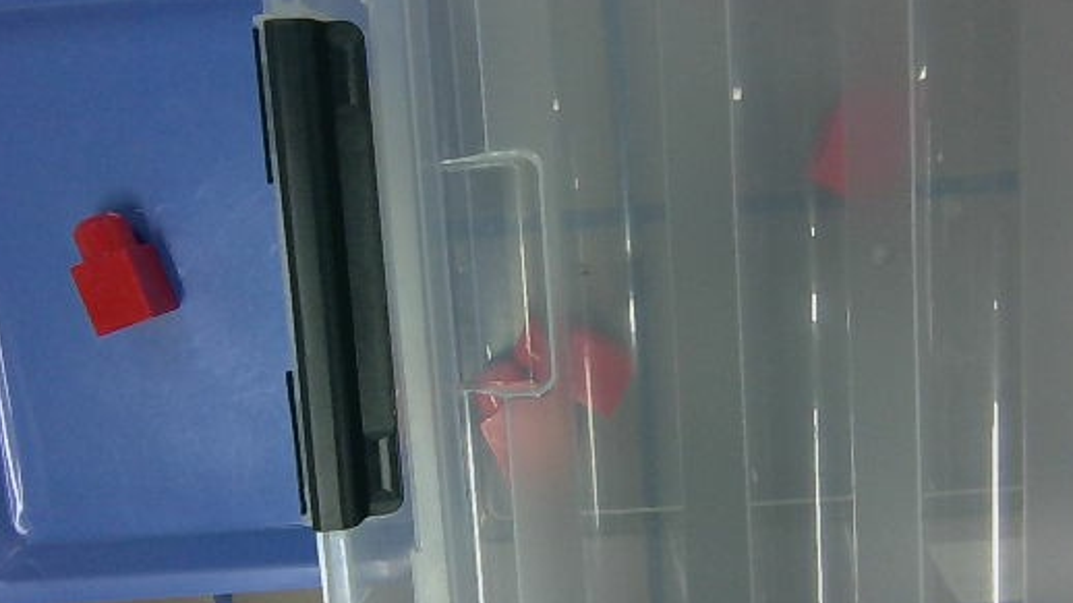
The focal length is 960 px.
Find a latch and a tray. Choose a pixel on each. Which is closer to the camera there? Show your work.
Latch: pixel (326, 270), depth: about 32.1 cm
Tray: pixel (25, 479), depth: about 51.6 cm
Depths: 32.1 < 51.6
Closer: latch
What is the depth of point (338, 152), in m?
0.32
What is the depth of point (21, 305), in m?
0.50
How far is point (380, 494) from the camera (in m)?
0.34
